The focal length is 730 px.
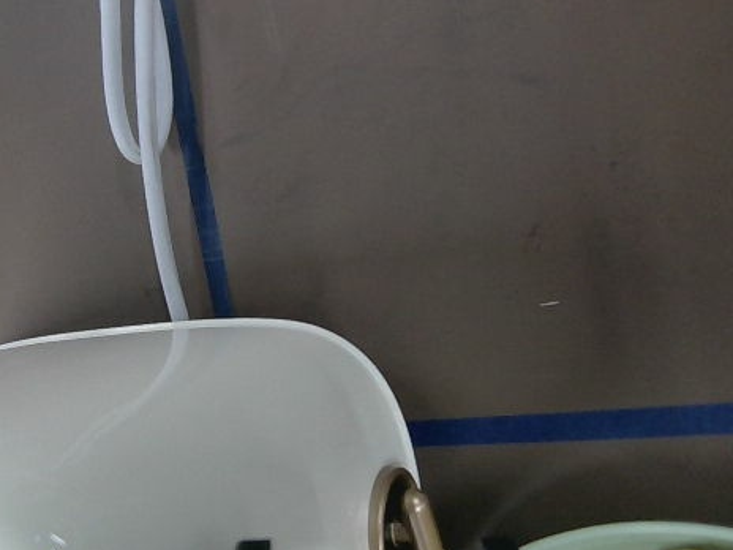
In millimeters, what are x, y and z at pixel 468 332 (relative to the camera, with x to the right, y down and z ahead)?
(35, 20, 258)

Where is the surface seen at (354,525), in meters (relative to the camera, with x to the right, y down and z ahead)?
(-0.003, 0.072, 0.207)

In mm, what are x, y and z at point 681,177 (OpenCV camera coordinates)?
(94, -29, 228)

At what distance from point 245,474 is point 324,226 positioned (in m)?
0.120

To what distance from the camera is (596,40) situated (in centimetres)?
23.3

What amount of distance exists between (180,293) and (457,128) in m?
0.123

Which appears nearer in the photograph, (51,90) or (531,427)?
(531,427)

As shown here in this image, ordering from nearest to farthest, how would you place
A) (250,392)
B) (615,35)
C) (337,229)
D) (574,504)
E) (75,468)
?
(75,468) → (250,392) → (615,35) → (574,504) → (337,229)

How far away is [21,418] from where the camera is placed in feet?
0.548

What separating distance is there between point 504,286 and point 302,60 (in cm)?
10.8

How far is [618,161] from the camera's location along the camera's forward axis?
0.234 metres

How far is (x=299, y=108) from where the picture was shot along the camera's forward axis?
27.1cm

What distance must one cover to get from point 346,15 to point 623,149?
104mm

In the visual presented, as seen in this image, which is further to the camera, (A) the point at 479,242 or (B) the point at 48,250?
(B) the point at 48,250

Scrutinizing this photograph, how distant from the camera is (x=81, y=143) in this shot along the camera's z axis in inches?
12.23

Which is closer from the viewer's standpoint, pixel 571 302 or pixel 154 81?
pixel 571 302

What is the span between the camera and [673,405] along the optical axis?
0.774ft

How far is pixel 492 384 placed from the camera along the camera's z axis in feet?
0.842

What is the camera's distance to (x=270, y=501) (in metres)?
0.177

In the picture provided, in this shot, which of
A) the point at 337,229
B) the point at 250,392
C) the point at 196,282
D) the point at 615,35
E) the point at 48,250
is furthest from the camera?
the point at 48,250

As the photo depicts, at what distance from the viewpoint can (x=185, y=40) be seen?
0.936ft

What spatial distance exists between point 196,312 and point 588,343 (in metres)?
0.152

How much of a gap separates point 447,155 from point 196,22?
0.112m
